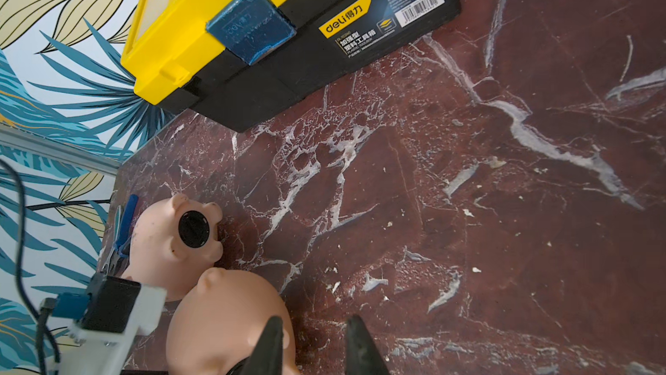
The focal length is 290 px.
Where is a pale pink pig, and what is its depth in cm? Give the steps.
Position in the image: (157, 250)
Edges: (132, 236), (219, 259)
Apparent size = √((219 - 132)² + (259 - 236)²) = 90 px
Real size ≈ 10.6 cm
Distance = focal length × real size / apparent size = 290 × 10.6 / 90 = 34.2 cm
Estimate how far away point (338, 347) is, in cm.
26.0
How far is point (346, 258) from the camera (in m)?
0.283
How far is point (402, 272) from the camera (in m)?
0.247
